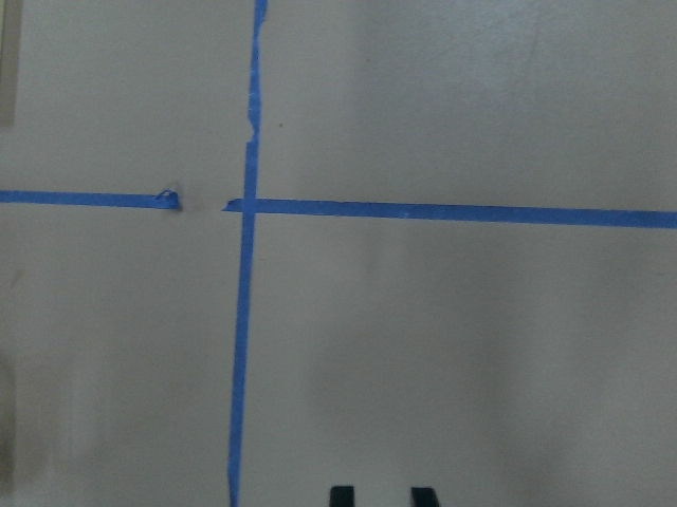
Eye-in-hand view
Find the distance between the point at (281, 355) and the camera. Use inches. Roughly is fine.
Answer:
approximately 13 in
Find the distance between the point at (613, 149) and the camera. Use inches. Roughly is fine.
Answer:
approximately 12 in
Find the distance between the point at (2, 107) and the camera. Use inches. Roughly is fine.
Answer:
approximately 16 in
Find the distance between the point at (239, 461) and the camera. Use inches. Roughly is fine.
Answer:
approximately 14 in
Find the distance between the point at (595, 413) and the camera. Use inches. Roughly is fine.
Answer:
approximately 12 in
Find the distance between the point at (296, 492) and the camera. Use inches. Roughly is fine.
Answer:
approximately 13 in
